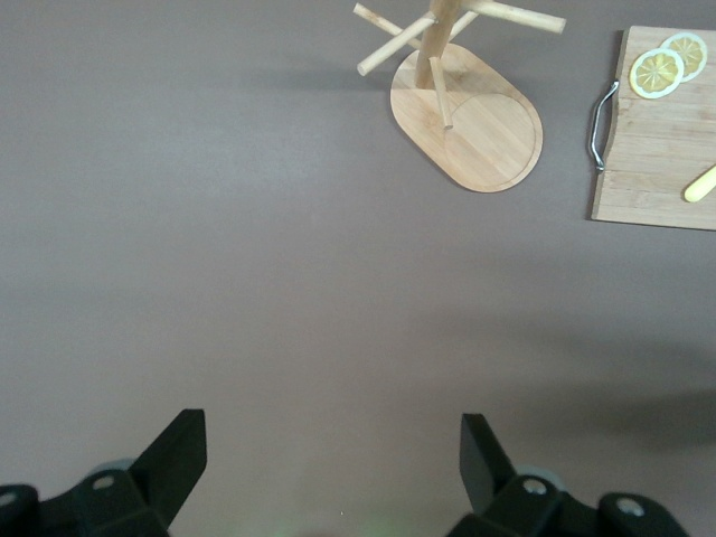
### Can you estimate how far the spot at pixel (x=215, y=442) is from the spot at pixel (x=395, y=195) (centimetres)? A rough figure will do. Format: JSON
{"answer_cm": 47}

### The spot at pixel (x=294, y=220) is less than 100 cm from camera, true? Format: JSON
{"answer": true}

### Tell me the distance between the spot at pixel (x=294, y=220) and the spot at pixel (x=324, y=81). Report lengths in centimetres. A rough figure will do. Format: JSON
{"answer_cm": 19}

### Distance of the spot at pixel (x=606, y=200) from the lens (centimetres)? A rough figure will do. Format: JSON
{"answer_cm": 56}

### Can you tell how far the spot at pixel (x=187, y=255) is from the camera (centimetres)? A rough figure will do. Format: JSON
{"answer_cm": 62}

